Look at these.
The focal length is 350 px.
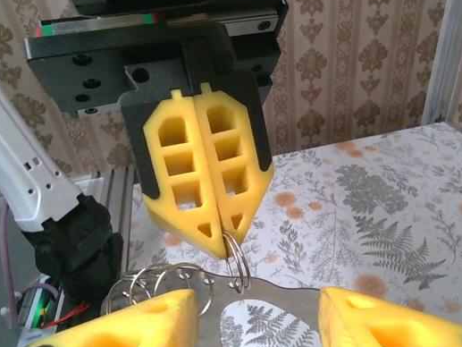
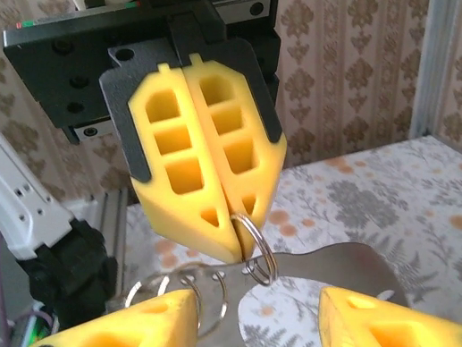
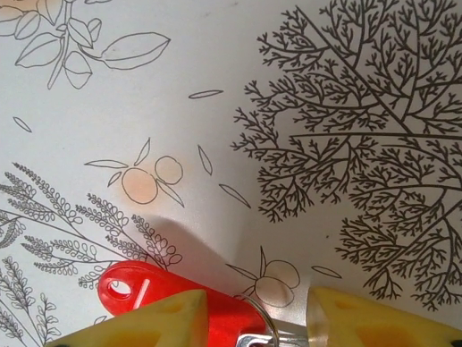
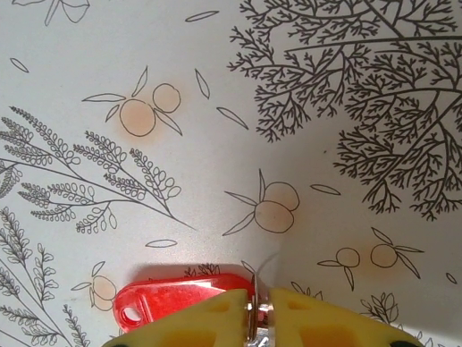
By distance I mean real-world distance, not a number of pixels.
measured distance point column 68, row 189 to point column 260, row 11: 0.081 meters
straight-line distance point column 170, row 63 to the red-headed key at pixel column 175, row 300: 0.071 meters
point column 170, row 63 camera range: 0.095 meters
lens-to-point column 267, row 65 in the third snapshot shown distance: 0.081 meters
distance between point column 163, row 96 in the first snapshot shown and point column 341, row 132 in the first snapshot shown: 0.761 meters
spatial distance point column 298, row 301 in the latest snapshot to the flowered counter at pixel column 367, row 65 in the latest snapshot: 0.058 meters
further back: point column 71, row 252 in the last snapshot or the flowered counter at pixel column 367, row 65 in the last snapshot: point column 71, row 252 in the last snapshot
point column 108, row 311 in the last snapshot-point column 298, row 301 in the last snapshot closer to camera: point column 298, row 301 in the last snapshot
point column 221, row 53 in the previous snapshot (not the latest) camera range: 0.084 meters
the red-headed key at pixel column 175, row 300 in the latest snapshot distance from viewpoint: 0.110 meters
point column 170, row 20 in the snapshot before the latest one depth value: 0.086 meters
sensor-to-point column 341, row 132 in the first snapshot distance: 0.827 meters
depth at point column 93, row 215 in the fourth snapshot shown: 0.115 meters
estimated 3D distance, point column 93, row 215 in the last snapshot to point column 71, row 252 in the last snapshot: 0.018 meters
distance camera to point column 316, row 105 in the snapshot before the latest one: 0.079 meters
